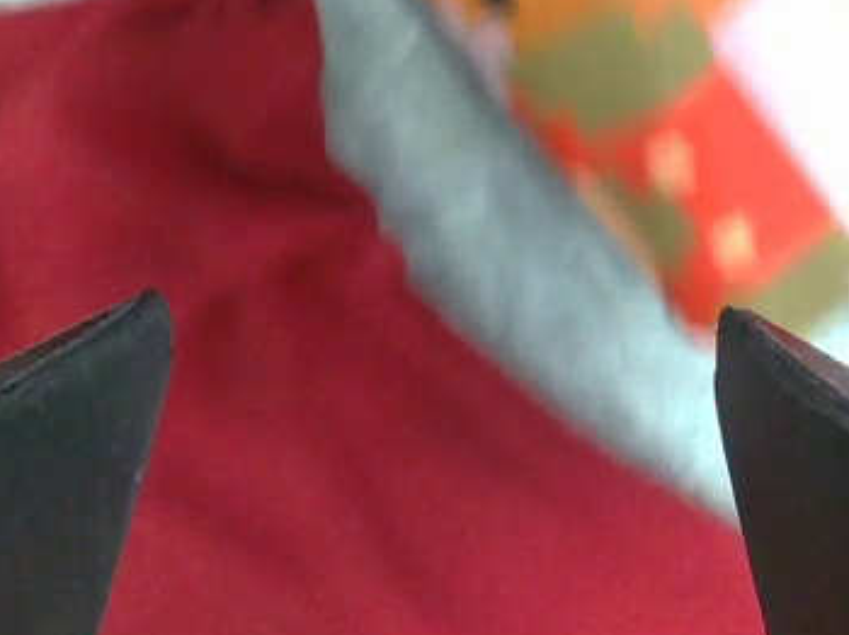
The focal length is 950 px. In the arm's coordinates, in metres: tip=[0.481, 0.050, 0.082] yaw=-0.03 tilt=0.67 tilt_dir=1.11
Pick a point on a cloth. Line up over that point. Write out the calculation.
Cloth: pixel (391, 580)
Spot straight below the gripper: (362, 216)
Error right in the picture ~ 0.005 m
Error up in the picture ~ -0.095 m
Picture right, in the arm's axes = (cos(yaw), sin(yaw)) = (cos(-0.03), sin(-0.03)) = (1.000, -0.030)
Picture up, in the arm's axes = (-sin(yaw), cos(yaw)) = (0.030, 1.000)
Move = error right * picture right + error up * picture up = 0.005 * (1.000, -0.030) + (-0.095) * (0.030, 1.000) = (0.002, -0.095) m
Target = tip + move = (0.481, 0.050) + (0.002, -0.095) = (0.483, -0.045) m
Distance to move = sqrt(0.002**2 + (-0.095)**2) = 0.095 m
Lined up already (within 0.02 m)? 0.095 >= 0.02, so no
